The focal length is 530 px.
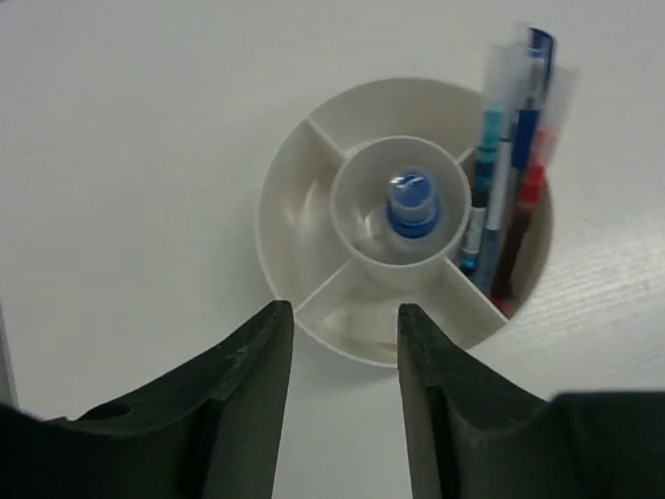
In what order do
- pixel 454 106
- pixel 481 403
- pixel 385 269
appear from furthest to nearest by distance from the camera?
pixel 454 106 → pixel 385 269 → pixel 481 403

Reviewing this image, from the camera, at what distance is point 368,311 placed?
28.5 cm

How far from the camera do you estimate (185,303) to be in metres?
0.367

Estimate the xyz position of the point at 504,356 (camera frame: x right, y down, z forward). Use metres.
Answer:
(0.108, 0.067, 0.323)

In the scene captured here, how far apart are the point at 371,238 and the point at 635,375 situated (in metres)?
0.195

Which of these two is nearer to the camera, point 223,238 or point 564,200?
point 564,200

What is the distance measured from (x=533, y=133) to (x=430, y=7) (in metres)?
0.184

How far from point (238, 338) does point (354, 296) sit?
0.570ft

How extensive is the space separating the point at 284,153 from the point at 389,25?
0.164 m

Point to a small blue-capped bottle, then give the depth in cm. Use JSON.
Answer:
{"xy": [410, 203], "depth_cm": 19.9}

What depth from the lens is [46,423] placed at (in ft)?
0.140

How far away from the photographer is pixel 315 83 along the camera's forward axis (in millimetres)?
382

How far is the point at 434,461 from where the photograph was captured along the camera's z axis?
0.074m

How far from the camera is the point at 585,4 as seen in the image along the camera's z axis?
14.08 inches

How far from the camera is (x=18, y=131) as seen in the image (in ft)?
1.369

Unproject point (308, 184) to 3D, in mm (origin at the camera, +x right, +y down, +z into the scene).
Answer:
(-13, -37, 301)

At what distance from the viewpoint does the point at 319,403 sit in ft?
1.110

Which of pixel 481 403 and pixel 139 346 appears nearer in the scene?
pixel 481 403
